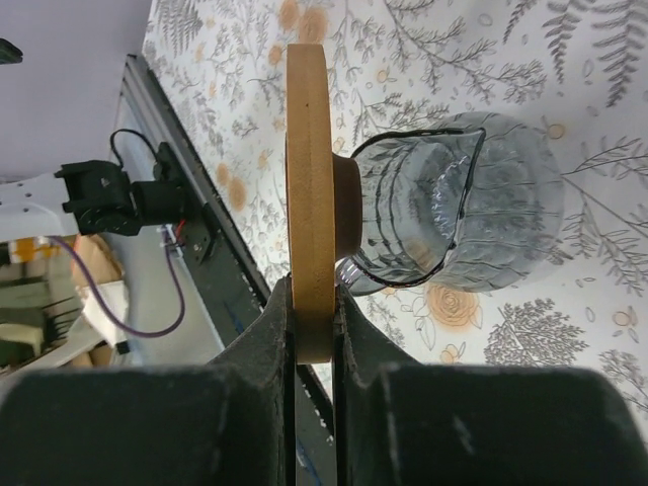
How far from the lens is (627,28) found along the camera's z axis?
19.4 cm

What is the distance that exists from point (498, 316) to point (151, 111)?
1.972 feet

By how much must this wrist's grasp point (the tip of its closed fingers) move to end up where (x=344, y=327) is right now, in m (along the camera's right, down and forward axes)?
(0.008, 0.003, -0.050)

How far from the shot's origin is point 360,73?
12.48 inches

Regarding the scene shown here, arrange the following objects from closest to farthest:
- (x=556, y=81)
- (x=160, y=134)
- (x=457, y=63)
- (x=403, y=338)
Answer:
(x=556, y=81) → (x=457, y=63) → (x=403, y=338) → (x=160, y=134)

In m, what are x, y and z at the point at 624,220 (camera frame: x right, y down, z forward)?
(0.156, -0.013, 0.203)

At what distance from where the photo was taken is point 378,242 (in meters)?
0.188

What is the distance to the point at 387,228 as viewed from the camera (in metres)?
0.184

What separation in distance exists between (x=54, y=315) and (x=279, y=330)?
5938 mm

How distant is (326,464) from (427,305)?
0.224 m

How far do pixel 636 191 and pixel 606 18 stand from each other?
89 millimetres

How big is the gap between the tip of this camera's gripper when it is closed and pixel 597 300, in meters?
0.168

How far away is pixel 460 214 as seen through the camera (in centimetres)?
16.9

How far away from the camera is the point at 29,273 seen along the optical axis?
16.048ft

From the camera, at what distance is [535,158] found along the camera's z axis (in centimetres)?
22.5

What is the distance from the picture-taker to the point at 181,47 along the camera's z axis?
535 millimetres

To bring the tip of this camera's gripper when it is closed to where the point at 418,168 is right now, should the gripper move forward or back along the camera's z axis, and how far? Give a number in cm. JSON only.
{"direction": "forward", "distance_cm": 2.5}

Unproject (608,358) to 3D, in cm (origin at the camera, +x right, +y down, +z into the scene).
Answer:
(15.7, 6.3, 21.5)

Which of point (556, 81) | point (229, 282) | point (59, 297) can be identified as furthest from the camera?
point (59, 297)

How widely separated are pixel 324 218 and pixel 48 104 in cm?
78.2

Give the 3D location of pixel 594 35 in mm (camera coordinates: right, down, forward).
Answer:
(141, -108, 203)

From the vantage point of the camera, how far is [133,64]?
2.206 ft

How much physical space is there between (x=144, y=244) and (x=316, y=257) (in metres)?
0.701

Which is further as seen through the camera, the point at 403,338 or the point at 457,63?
the point at 403,338

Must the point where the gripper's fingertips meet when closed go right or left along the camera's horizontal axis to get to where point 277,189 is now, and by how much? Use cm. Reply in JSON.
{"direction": "left", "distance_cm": 4.4}

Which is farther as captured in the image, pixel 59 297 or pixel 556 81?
pixel 59 297
